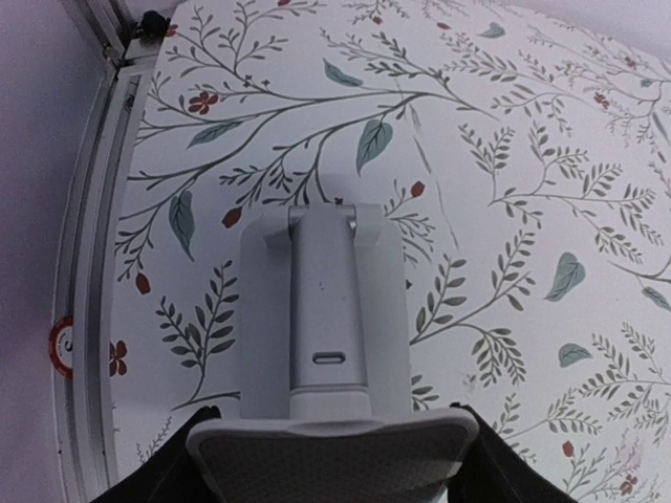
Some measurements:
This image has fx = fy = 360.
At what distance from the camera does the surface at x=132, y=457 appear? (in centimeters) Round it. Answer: 12 cm
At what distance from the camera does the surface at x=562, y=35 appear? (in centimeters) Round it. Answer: 20 cm
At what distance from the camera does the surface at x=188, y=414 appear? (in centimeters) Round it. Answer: 13 cm
